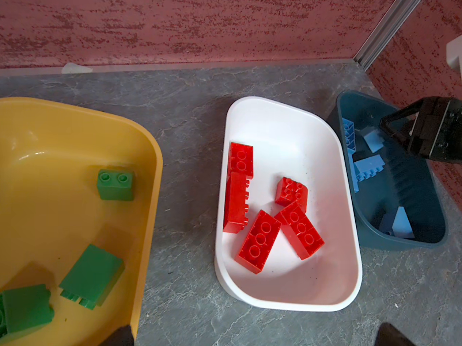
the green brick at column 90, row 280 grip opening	3.6 centimetres.
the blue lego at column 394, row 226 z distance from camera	35.9 centimetres.
